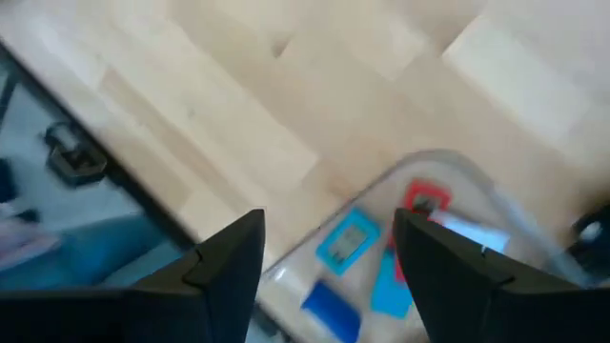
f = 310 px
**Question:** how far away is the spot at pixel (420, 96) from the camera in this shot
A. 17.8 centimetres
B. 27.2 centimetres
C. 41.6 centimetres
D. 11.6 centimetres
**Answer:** B.

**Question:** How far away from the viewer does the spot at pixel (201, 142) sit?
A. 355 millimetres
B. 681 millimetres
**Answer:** A.

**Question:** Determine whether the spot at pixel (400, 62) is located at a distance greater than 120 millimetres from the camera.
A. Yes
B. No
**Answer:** A.

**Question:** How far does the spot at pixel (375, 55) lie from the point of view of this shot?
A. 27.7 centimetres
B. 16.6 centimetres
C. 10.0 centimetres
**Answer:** A.

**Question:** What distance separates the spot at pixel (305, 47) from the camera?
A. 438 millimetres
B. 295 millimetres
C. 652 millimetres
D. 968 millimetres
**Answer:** B.

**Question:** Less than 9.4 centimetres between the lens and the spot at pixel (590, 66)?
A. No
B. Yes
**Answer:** A.

